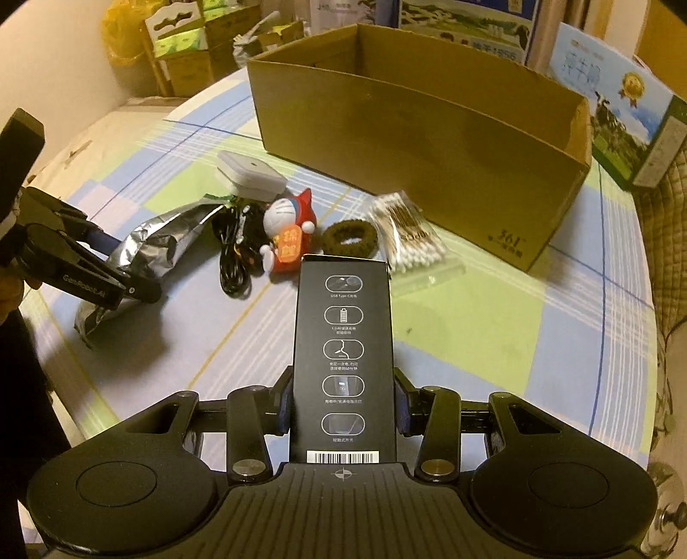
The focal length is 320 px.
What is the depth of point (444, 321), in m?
0.243
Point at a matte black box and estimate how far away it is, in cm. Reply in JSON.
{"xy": [342, 422], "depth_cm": 10.7}
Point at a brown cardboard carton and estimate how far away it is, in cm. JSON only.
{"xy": [487, 144], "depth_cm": 19.7}
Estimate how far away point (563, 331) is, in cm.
23.4
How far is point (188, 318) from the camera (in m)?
0.246
